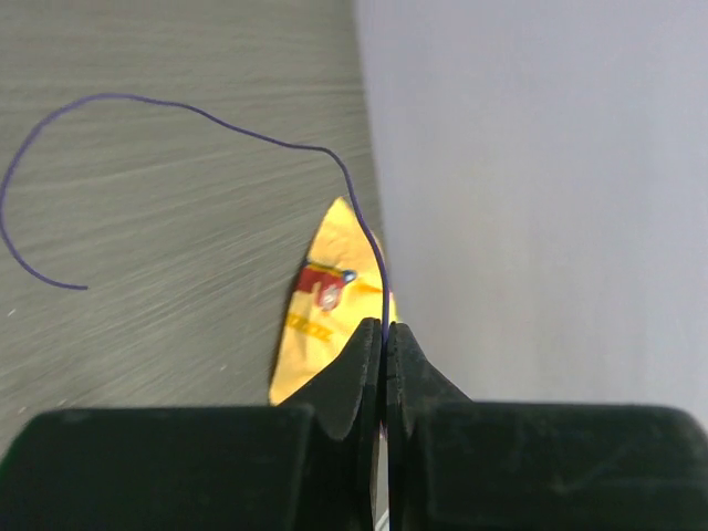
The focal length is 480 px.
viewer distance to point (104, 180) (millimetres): 326
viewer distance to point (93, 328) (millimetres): 323
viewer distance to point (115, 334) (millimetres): 336
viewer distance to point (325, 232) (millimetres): 518
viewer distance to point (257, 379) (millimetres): 446
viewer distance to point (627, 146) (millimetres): 484
